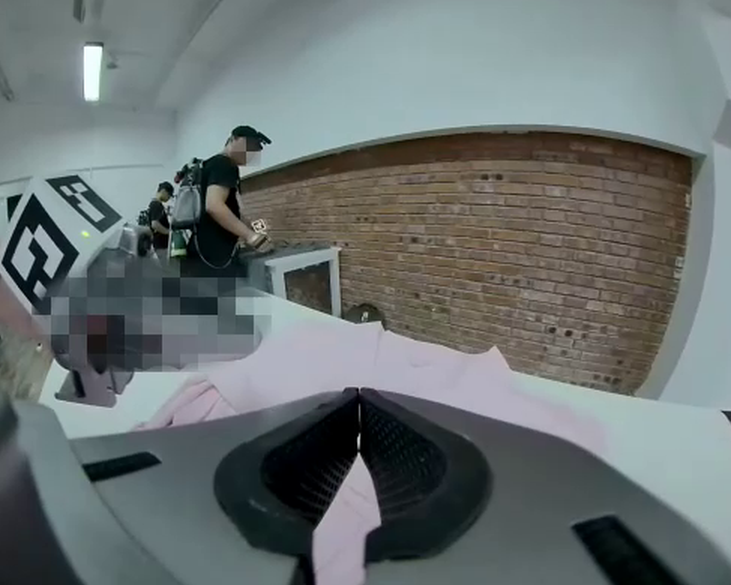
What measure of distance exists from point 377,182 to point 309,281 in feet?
3.198

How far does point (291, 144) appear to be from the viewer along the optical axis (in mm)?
1437

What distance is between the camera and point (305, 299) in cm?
196.6

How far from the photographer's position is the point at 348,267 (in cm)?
162.8

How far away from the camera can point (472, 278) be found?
3.919 feet

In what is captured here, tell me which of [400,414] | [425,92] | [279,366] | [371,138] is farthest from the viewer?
[371,138]

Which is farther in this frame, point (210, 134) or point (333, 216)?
point (210, 134)

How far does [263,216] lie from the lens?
79.17 inches

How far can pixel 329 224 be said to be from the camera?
1.612 meters

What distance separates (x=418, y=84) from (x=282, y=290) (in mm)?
1348

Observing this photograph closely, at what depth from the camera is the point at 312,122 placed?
4.205ft

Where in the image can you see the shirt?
(347,516)

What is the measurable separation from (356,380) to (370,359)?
0.053 meters

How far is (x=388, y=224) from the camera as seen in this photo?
137.1 centimetres

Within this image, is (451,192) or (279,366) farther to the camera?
(451,192)

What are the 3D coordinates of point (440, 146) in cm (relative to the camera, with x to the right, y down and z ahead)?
(41.4, -79.2, 106.2)

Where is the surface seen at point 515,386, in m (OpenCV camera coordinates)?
(0.201, 0.128, 0.263)

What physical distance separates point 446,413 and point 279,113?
2.071m
